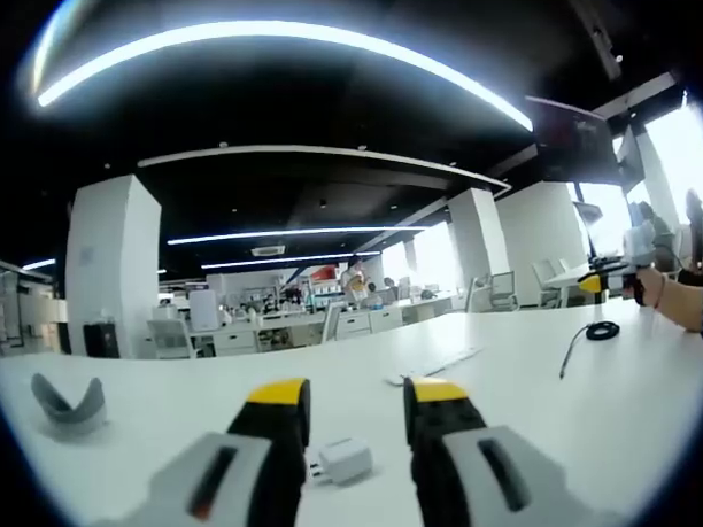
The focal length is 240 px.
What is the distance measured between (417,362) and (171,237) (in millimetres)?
5141

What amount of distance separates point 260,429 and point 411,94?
284.7cm

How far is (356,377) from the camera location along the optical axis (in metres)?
0.520

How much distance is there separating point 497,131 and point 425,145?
1195mm

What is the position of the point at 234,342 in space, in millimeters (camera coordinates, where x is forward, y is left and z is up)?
(2053, 1119, -756)

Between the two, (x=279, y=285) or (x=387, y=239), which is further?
(x=387, y=239)

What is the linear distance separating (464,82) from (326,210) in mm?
3482

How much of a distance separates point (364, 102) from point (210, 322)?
8.951ft

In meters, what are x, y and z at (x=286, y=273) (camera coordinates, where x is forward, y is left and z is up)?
(5.386, 1.473, -0.232)

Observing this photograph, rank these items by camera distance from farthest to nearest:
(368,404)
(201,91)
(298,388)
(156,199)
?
(156,199), (201,91), (368,404), (298,388)

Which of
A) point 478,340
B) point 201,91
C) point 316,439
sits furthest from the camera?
point 201,91

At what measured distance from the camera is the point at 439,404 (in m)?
0.076

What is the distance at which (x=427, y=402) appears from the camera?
7.8 centimetres

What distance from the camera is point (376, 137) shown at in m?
2.785

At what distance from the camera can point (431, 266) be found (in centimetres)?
598.7

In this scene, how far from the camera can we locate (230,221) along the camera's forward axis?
13.408 ft

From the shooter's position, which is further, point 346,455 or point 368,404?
point 368,404

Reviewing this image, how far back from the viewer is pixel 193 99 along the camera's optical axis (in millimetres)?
1507

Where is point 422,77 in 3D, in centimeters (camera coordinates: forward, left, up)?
(185.2, -71.1, 188.9)

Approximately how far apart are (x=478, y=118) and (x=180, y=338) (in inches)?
168.25

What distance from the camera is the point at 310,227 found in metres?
5.194

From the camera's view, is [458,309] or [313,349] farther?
[458,309]

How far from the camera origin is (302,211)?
4.499 m
